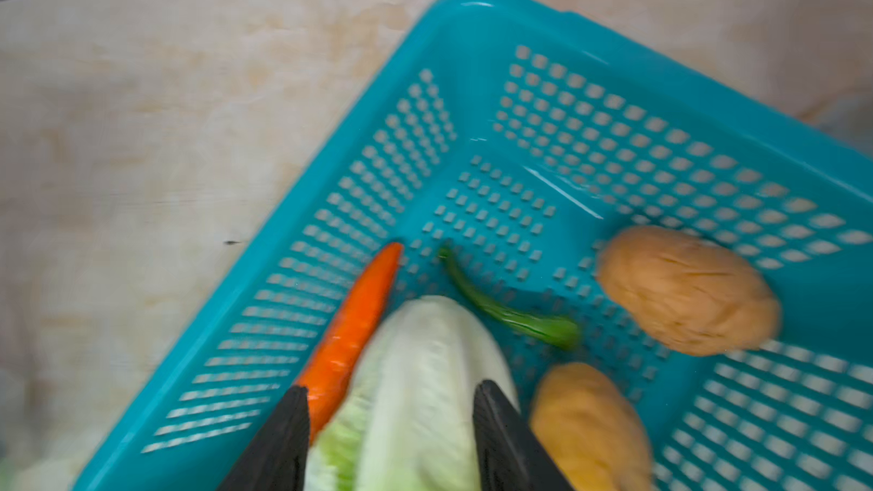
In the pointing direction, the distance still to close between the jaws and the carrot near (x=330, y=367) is 0.105 m.
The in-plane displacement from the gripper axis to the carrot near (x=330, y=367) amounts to 0.037 m left and 0.116 m down.
